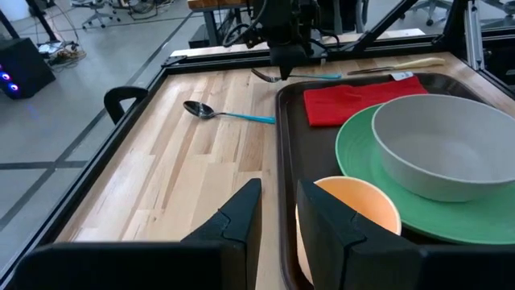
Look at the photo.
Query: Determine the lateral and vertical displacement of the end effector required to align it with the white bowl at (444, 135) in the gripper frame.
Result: 262 millimeters right and 58 millimeters down
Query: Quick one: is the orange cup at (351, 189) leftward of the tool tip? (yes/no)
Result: no
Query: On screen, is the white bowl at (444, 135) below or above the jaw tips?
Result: above
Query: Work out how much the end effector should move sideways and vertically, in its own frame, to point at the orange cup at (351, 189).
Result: 80 millimeters right and 71 millimeters down
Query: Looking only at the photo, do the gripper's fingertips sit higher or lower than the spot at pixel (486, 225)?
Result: higher
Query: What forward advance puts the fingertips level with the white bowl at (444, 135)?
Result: 269 millimeters
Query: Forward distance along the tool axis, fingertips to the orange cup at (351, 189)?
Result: 131 millimeters
